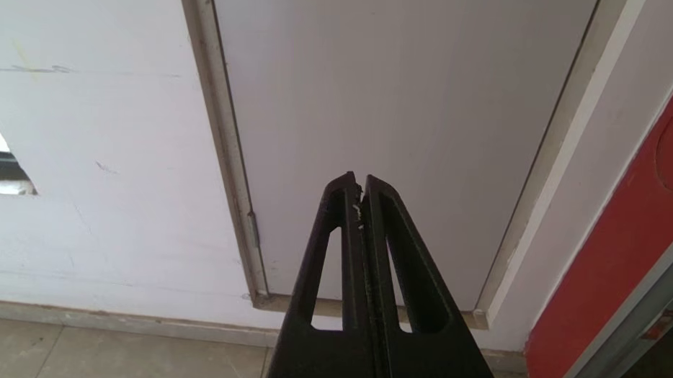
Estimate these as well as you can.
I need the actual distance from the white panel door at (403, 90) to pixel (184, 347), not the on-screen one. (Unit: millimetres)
942 millimetres
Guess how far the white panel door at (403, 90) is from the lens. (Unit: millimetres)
722 millimetres
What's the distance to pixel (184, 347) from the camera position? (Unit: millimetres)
1252 millimetres
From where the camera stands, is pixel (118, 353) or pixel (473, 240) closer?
Pixel (473, 240)
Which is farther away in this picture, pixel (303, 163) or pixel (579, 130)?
Pixel (303, 163)
